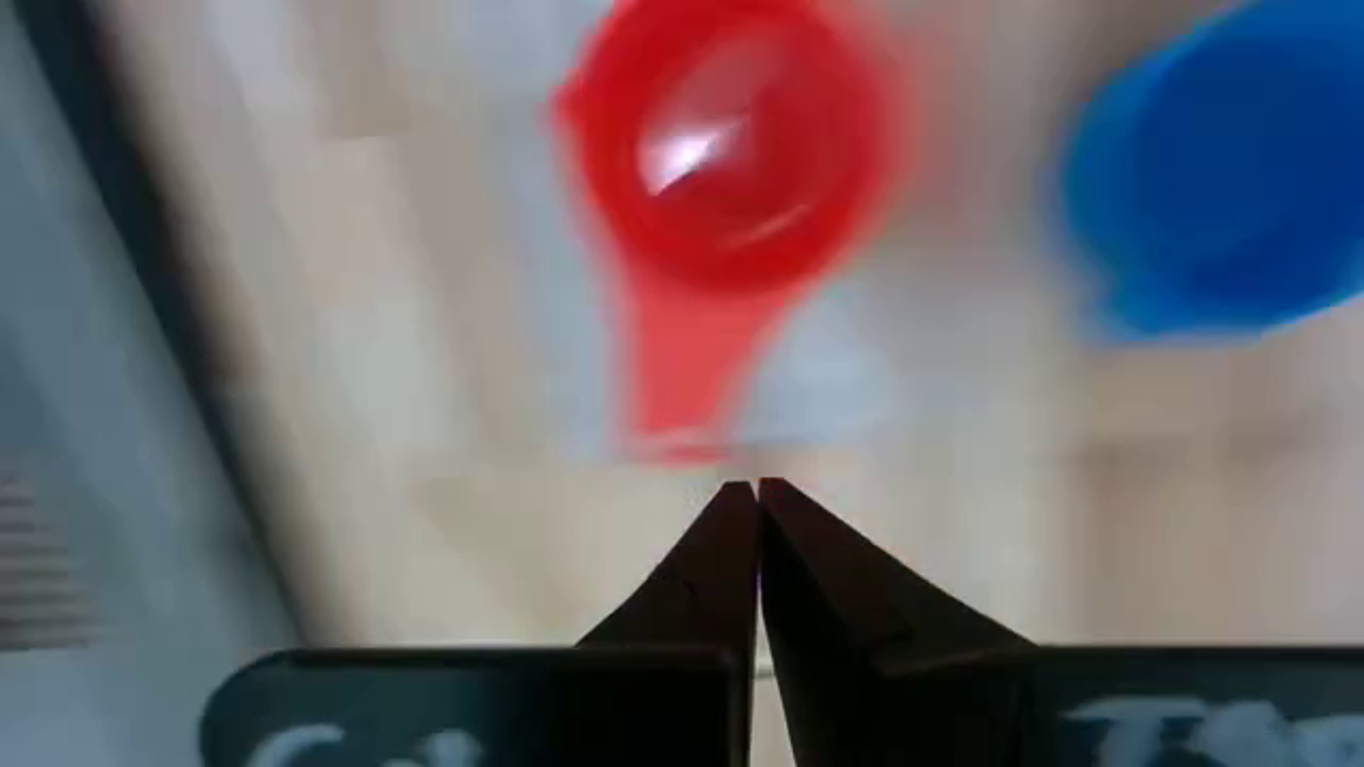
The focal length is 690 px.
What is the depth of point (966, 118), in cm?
21.9
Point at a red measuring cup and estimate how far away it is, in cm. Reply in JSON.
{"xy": [727, 116], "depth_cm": 22.6}
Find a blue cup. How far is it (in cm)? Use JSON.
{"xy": [1215, 160], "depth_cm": 19.8}
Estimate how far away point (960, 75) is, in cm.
21.5
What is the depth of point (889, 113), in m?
0.221
